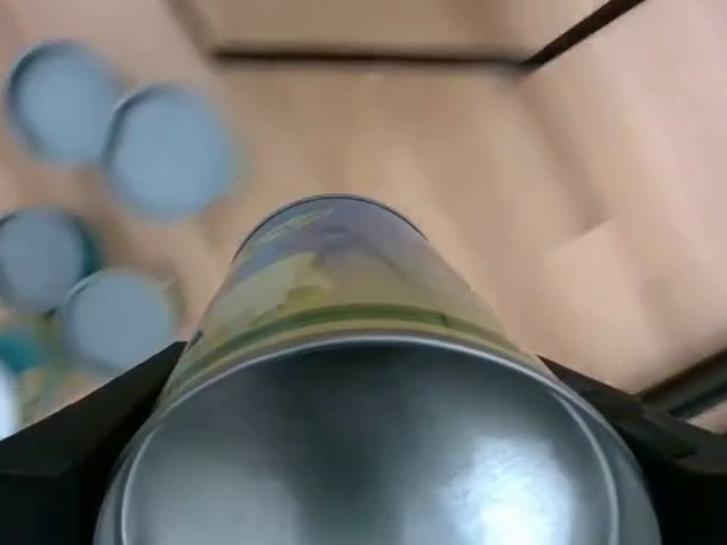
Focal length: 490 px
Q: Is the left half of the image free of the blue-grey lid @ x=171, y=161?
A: no
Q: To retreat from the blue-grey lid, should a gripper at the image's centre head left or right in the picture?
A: right
